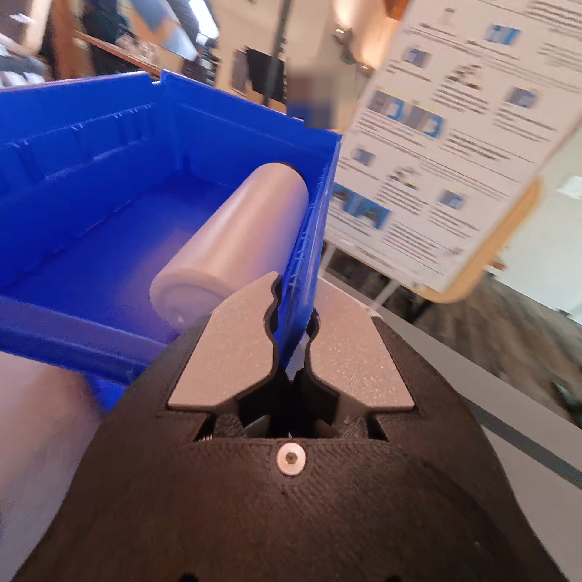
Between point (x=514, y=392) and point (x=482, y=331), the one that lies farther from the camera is point (x=482, y=331).
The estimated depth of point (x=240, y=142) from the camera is 30.1 centimeters.
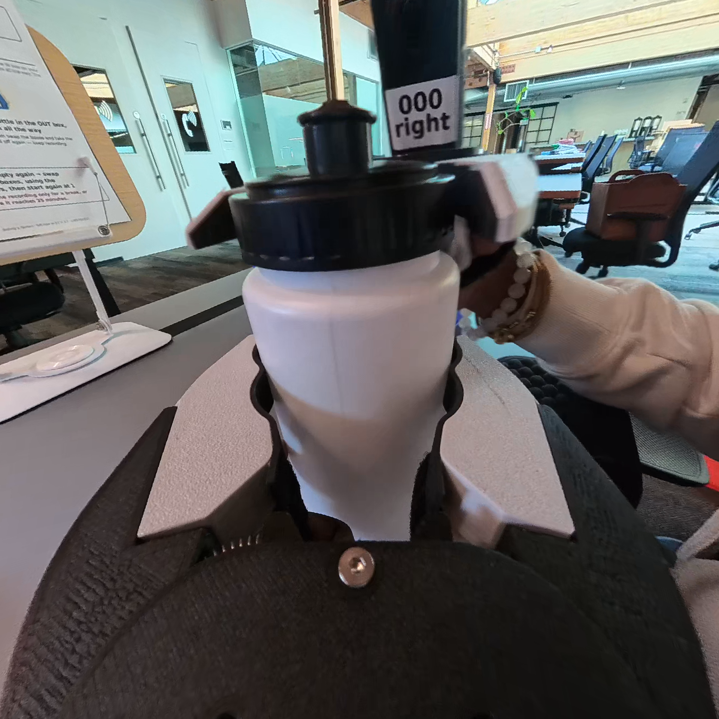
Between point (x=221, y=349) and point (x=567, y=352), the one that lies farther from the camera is point (x=221, y=349).
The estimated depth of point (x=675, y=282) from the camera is 233.3 centimeters.
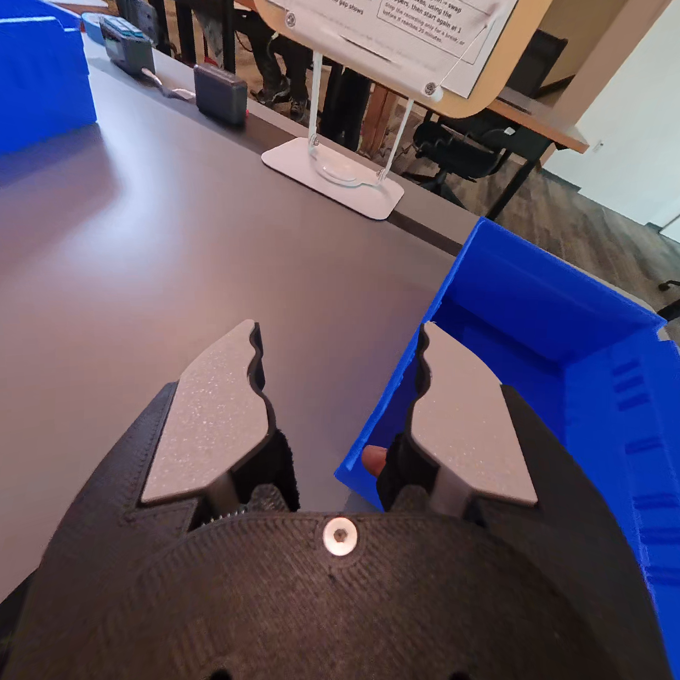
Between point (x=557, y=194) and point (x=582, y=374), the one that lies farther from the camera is point (x=557, y=194).
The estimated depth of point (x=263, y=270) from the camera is 31.4 centimeters.
